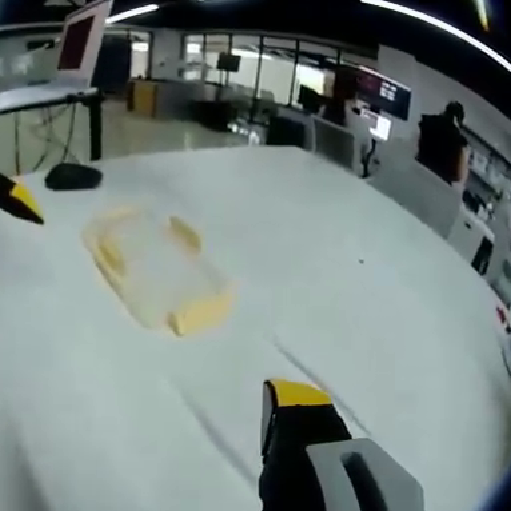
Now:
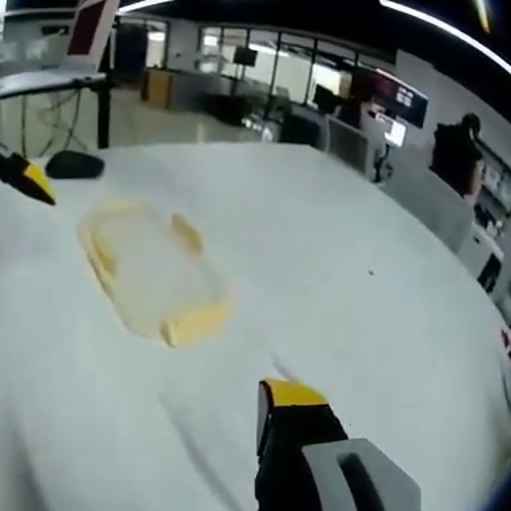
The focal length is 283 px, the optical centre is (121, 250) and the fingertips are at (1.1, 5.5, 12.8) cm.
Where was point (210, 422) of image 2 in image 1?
[221, 408]
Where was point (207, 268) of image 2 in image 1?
[207, 265]
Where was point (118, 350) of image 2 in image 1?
[129, 341]
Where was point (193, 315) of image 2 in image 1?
[197, 305]
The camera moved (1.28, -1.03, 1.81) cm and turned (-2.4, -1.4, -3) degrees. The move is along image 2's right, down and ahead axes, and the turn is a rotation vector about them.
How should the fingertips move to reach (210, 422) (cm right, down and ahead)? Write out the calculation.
Match in image 1: (221, 408)
Lens distortion: too large to triangulate
Depth ≈ 16.8 cm
Right of the camera ≈ 6.3 cm
Down from the camera ≈ 12.3 cm
Offset = (right, down, depth) − fingertips = (6.3, 12.3, 16.8) − (1.1, 5.5, 12.8) = (5.2, 6.8, 4.0) cm
Would the fingertips close on that exact spot? no
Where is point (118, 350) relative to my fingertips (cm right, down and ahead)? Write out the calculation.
Match in image 1: (129, 341)
Lens distortion: small
Without the rotation = (129, 341) rotated by (2.4, 1.4, 3) degrees = (131, 329)
Disparity in y = 329 − 350 = -21 px
Pixels from centre = 329 − 250 = 79 px
Depth = (focal length × move down − pixels from centre × move ahead) / disparity = (283 × (-1.03) − 79 × 1.81) / (-21) = (-291.49 − 142.99) / (-21) = -434.48 / (-21) = 20.7 cm
Right of the camera ≈ -0.3 cm
Down from the camera ≈ 7.6 cm
Offset = (right, down, depth) − fingertips = (-0.3, 7.6, 20.7) − (1.1, 5.5, 12.8) = (-1.4, 2.1, 7.9) cm
Would the fingertips close on that exact spot? no
